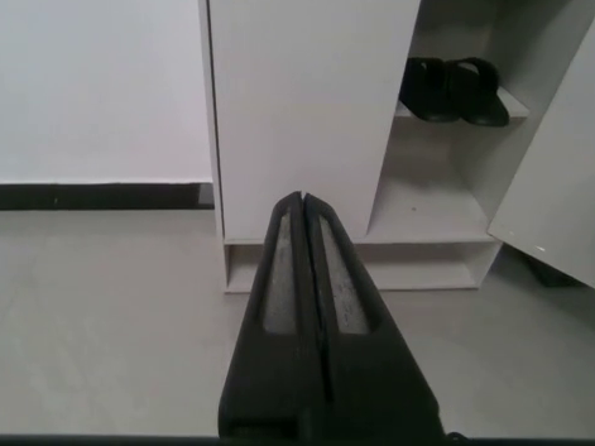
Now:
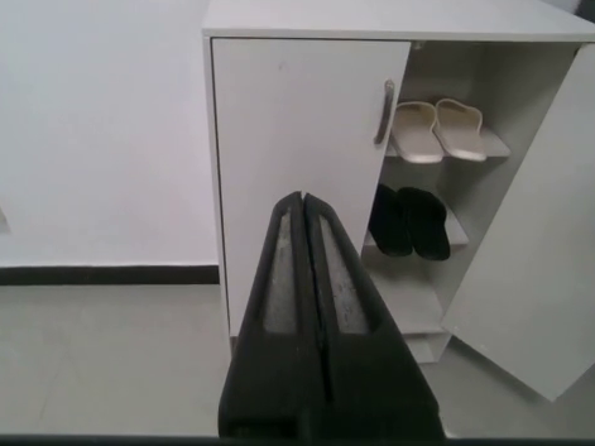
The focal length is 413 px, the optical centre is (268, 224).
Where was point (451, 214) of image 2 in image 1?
[503, 84]
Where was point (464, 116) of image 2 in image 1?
out of view
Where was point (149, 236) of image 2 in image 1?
[128, 142]
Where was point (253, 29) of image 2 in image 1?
out of view
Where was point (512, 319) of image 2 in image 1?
[591, 200]
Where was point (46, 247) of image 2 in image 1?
[5, 157]
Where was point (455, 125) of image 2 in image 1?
out of view
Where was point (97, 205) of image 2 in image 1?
[63, 96]
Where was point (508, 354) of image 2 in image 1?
[582, 254]
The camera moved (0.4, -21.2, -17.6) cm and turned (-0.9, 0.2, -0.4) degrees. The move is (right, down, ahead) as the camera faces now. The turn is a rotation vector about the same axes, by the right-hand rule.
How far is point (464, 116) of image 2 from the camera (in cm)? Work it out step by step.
Same point in image 1: out of view, so can't triangulate
Depth by eye ~ 68.7 cm
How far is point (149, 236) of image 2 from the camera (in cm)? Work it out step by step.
Same point in image 1: (128, 142)
Lens distortion: small
Corrected for the turn = (128, 142) rotated by (0.9, -0.2, 0.4) degrees = (127, 134)
Shift in y = 134 - 236 = -102 px
Pixels from centre = 134 - 224 = -90 px
Depth = (focal length * move down - pixels from centre * move ahead) / shift = (413 * (-21.2) - (-90) * (-17.6)) / (-102) = (-8755.6 - 1584) / (-102) = -10339.6 / (-102) = 101.4 cm
